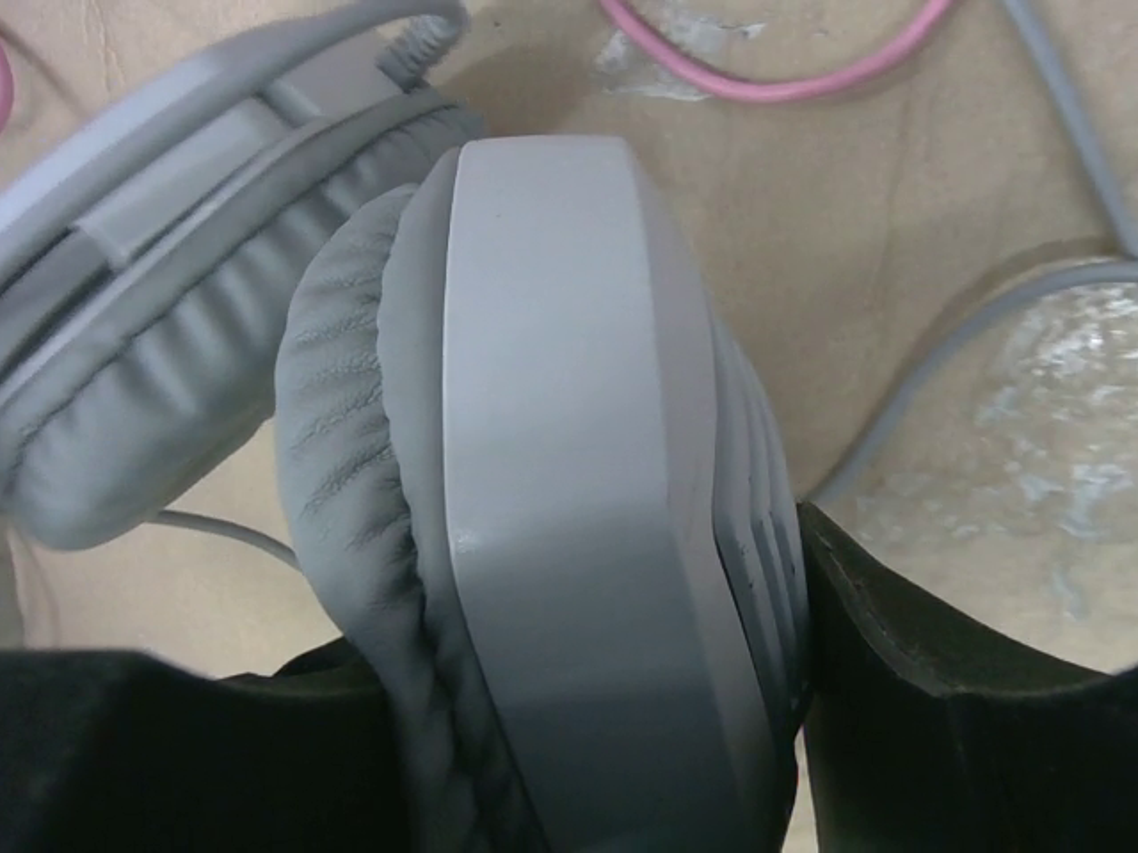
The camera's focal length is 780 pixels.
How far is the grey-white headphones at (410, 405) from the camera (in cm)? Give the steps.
Real size ≈ 13.1 cm
Edges: (53, 153), (806, 684)
Apparent size = √((806 − 53)² + (684 − 153)²) = 921 px
Distance = focal length × real size ÷ apparent size = 780 × 13.1 ÷ 921 = 11.1 cm
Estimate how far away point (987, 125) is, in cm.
15.3
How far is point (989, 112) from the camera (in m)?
0.153
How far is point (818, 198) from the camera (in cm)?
16.7
